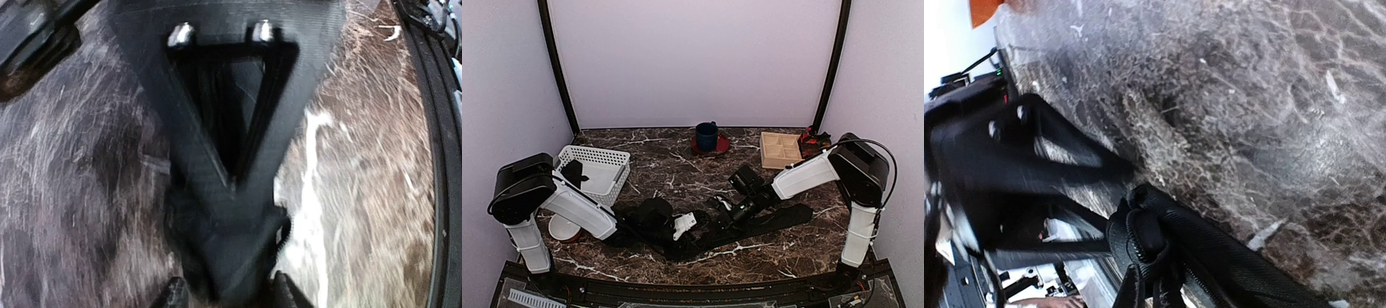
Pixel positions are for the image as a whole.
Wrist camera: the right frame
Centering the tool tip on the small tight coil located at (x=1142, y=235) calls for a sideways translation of 0.2 centimeters left.
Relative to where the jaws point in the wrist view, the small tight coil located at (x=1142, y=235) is 2.0 centimeters up.
